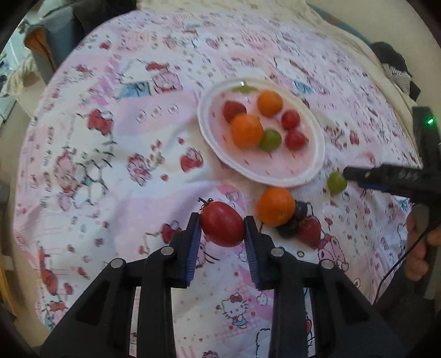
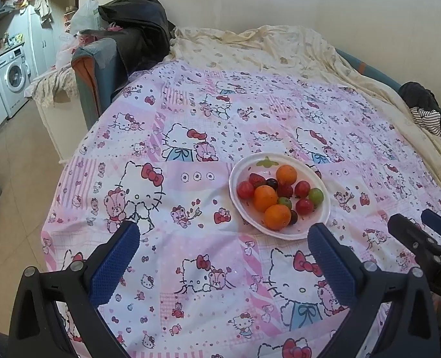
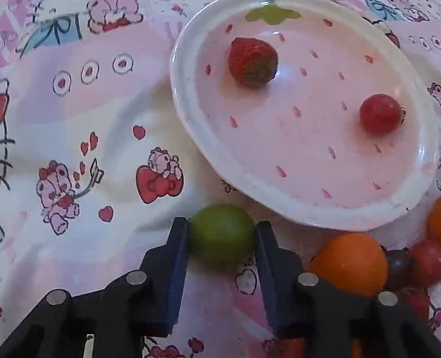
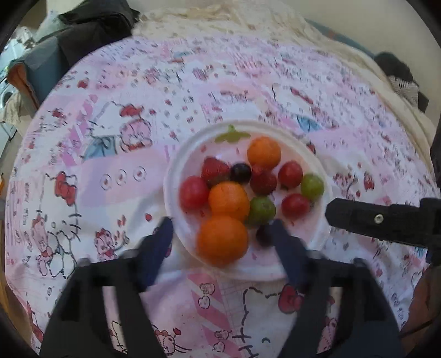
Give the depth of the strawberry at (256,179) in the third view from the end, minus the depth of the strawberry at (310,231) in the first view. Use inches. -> 7.3
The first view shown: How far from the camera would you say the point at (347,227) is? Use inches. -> 7.3
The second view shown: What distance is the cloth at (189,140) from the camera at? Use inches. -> 16.3
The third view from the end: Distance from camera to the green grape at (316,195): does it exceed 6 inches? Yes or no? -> Yes
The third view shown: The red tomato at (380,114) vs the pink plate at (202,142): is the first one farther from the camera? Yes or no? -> Yes
